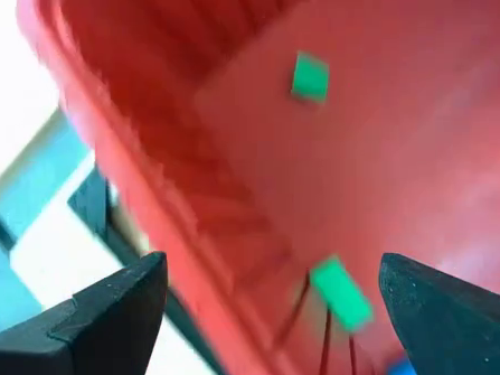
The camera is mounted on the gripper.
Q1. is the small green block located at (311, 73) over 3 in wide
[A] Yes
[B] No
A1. B

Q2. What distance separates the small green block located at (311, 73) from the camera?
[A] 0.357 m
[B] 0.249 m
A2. A

